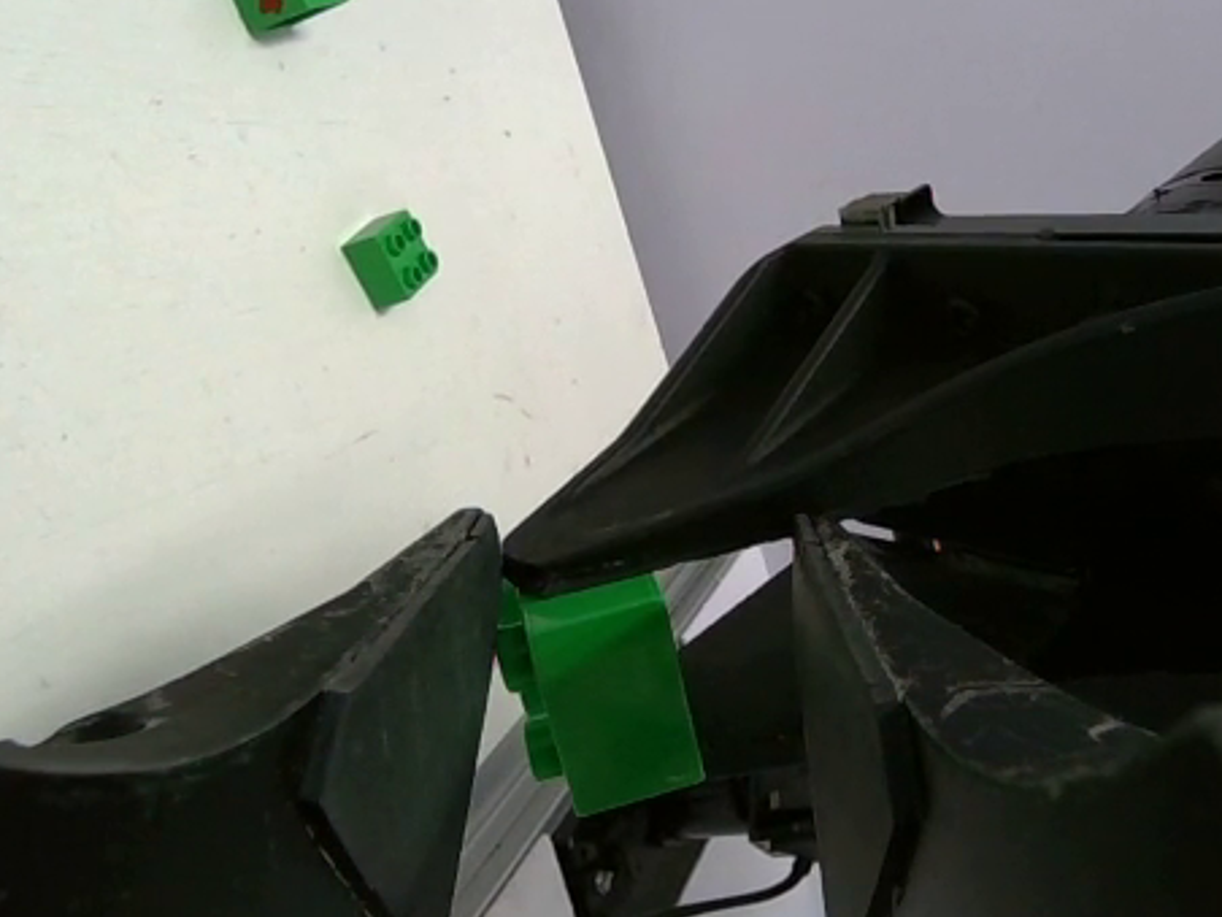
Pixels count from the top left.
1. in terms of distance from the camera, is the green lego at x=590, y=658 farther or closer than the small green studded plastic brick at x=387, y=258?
closer
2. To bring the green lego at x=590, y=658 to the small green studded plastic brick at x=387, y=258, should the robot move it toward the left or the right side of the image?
left
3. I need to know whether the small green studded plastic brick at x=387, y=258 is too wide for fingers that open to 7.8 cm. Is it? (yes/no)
no
